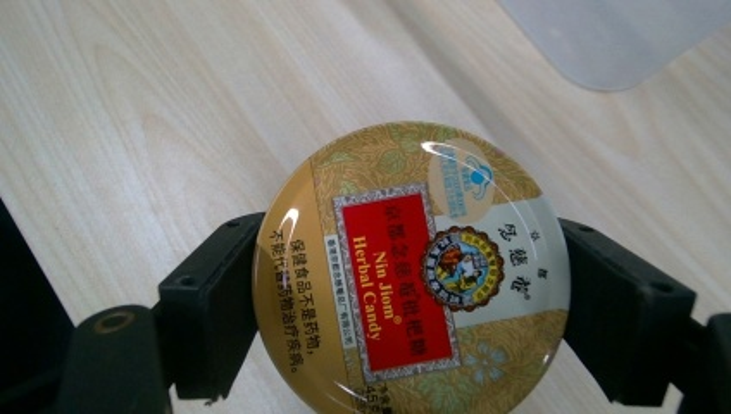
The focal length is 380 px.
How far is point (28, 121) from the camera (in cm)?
16.4
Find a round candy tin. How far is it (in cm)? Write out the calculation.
Location: (412, 264)
Opposite edges: (256, 267), (568, 267)
Size in the image = 568 - 256 = 312 px
Physical size ~ 5.9 cm
Depth = focal length * physical size / size in the image = 380 * 5.9 / 312 = 7.2 cm
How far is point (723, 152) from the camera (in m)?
0.168
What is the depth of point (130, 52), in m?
0.171
